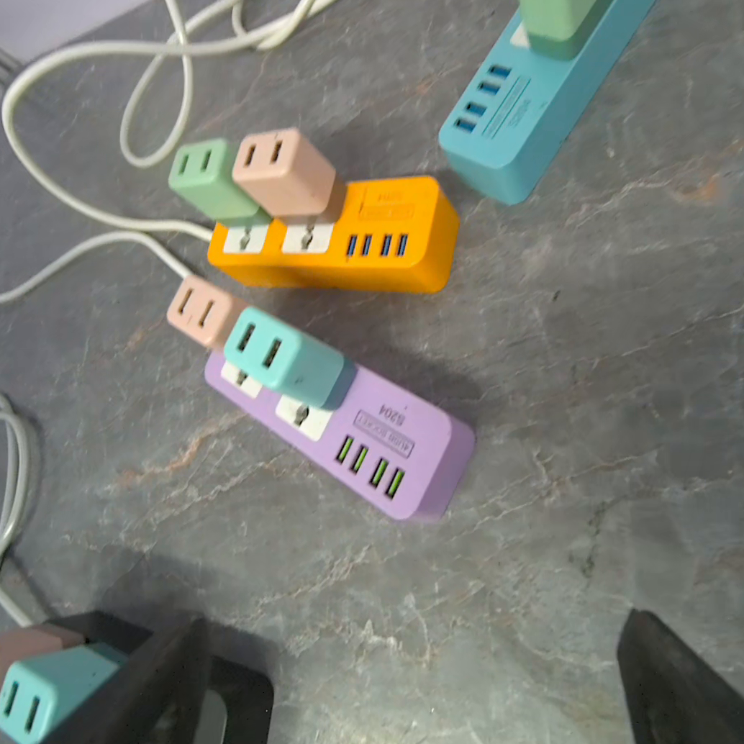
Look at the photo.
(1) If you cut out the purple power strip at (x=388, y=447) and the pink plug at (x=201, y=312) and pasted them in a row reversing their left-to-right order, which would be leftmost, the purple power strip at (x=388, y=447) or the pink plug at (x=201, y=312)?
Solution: the purple power strip
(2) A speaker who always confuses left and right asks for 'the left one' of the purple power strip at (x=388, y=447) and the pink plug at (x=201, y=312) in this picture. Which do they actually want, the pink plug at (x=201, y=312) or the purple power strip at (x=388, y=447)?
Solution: the purple power strip
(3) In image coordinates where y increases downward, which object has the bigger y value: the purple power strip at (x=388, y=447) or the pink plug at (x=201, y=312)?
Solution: the purple power strip
